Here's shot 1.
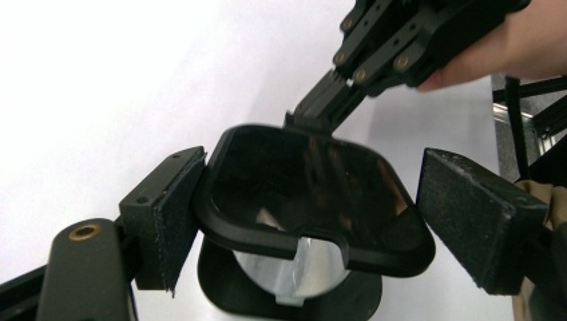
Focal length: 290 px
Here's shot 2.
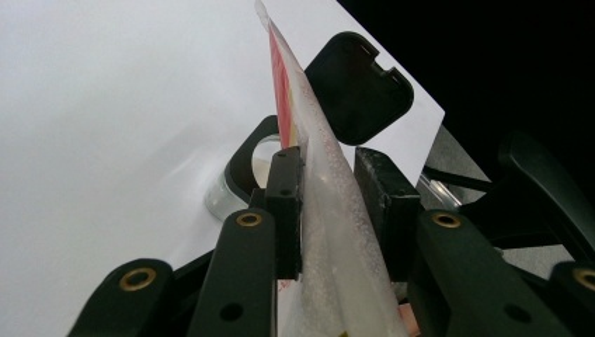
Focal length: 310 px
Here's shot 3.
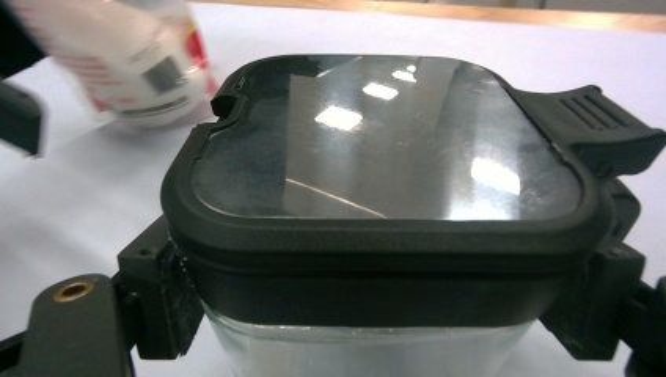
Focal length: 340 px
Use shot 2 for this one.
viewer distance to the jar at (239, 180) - 0.209 metres.
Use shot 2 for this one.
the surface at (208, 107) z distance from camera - 0.307 metres.
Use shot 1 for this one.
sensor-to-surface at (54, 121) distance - 0.219 metres.
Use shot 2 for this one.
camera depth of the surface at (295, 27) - 0.410 metres.
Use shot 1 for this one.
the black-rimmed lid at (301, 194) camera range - 0.089 metres.
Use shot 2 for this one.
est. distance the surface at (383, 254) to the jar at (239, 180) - 0.141 metres.
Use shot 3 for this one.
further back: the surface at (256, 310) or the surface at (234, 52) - The surface at (234, 52).
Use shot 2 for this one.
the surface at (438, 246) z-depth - 0.066 metres.
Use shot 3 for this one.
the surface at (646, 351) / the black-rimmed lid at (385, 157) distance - 0.059 metres.
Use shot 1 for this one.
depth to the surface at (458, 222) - 0.081 metres.
